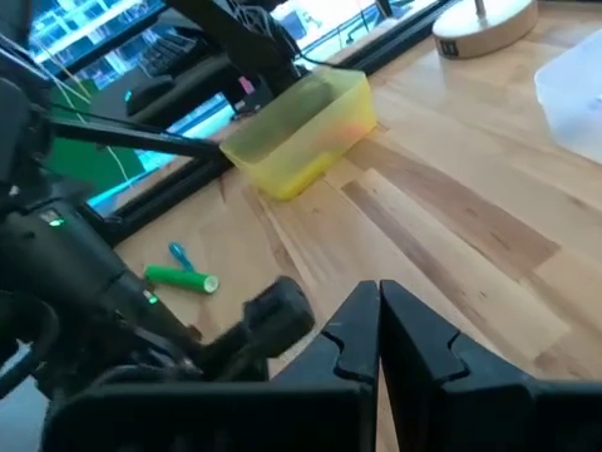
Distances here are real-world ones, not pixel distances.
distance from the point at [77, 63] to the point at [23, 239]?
3653 millimetres

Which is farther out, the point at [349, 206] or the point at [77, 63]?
the point at [77, 63]

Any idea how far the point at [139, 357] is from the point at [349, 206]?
280 millimetres

